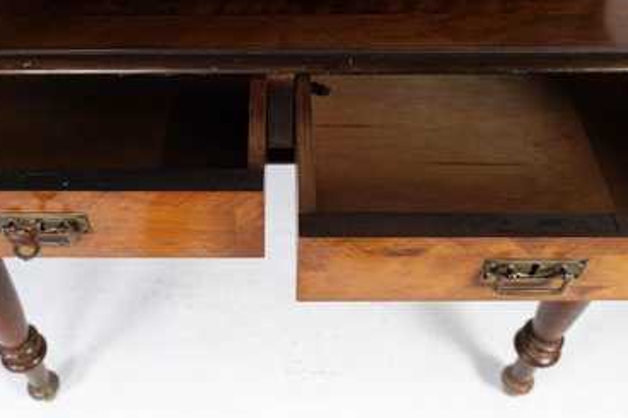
how long is the thing, the brass drawer pull seen at (531, 277)
Report lengths in centimeters. Leave out the unit.
Answer:
8.8
Please determine how far apart the drawer front seen at (471, 255) and the brass drawer pull seen at (531, 277) are. Report lengths in centimeters. Leave out the unit.
Answer:
6.6
